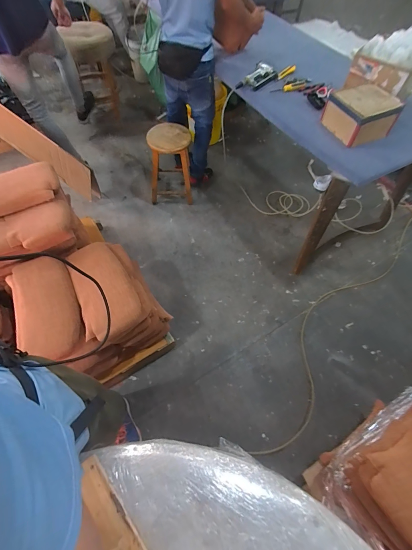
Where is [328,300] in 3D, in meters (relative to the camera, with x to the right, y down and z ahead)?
(0.730, 0.149, 1.603)

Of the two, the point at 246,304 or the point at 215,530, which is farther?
the point at 246,304

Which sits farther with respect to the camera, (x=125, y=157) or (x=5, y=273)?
(x=125, y=157)

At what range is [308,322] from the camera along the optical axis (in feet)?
5.03

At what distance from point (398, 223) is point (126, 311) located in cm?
197.5

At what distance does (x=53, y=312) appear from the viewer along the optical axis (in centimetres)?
104.6

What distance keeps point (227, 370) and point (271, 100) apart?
136.2 cm

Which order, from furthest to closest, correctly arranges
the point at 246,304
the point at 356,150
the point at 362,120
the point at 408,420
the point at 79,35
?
the point at 79,35 → the point at 246,304 → the point at 356,150 → the point at 362,120 → the point at 408,420

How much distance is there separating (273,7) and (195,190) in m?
1.42

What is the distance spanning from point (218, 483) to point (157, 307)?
2.493ft

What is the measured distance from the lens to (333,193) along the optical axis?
4.107ft

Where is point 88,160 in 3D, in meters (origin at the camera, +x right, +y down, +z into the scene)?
(-0.965, -0.938, 2.205)

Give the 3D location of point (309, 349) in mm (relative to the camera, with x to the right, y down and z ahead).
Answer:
(562, 403, 1458)

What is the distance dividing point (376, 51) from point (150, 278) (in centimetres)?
152.0

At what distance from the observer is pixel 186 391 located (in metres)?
1.29

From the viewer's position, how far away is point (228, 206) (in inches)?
77.13

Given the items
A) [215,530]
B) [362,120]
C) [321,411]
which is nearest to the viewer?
[215,530]

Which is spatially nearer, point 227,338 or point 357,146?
point 357,146

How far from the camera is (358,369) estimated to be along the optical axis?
142.4cm

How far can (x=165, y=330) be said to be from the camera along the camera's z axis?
127.9 cm

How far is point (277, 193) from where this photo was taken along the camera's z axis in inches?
78.44

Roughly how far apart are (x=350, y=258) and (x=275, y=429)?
1149 millimetres

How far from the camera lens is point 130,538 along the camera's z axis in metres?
0.45
